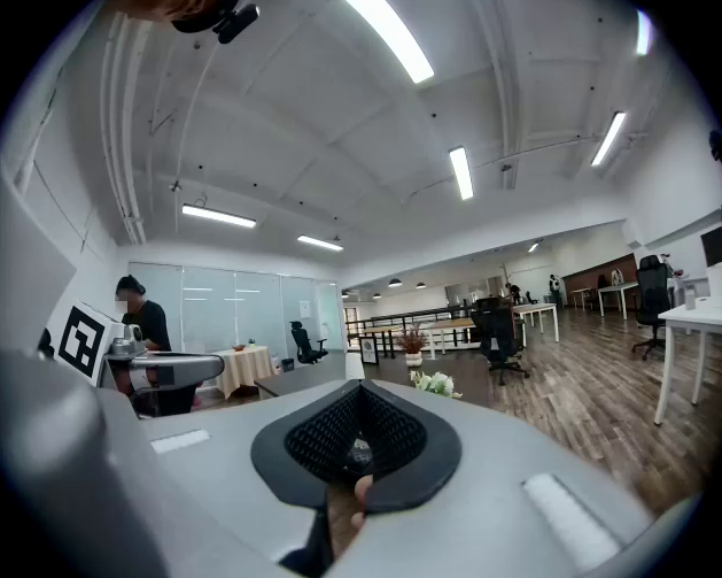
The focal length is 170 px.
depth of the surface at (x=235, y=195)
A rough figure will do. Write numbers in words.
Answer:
Nine feet.
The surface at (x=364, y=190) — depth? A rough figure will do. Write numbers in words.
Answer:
Eleven feet.
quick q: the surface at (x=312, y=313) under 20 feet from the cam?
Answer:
Yep.
